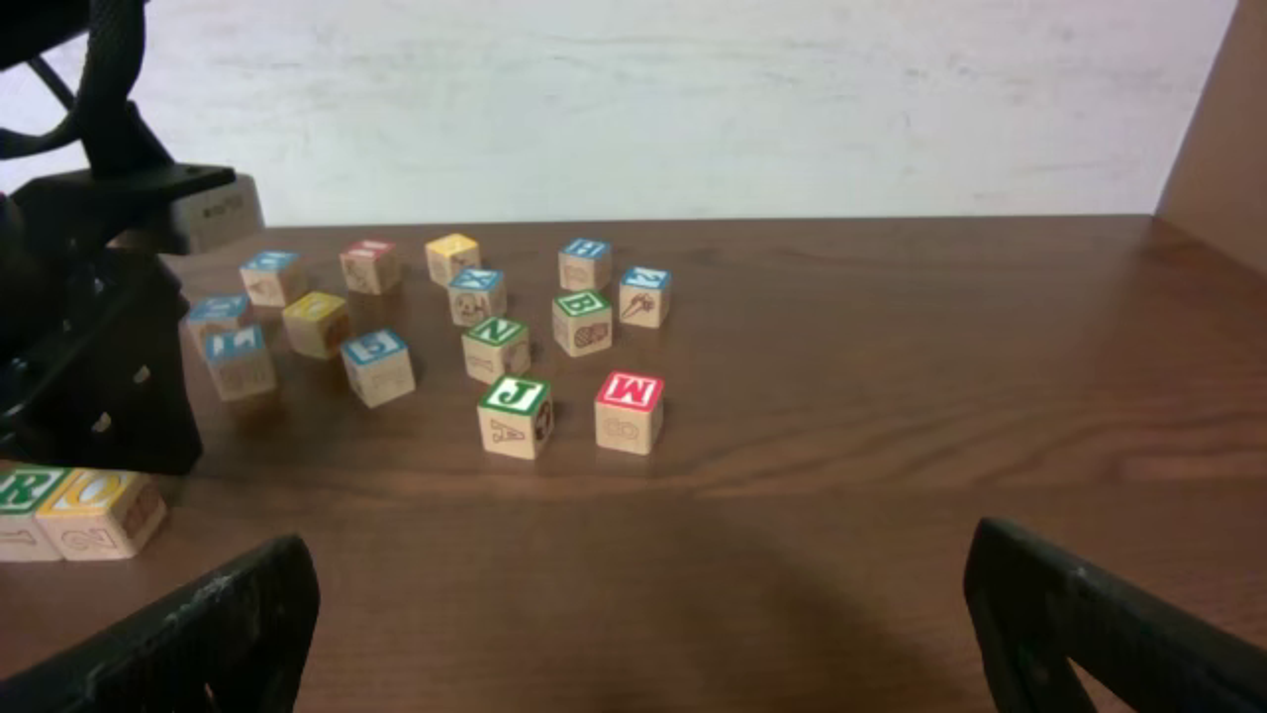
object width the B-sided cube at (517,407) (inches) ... 1.6
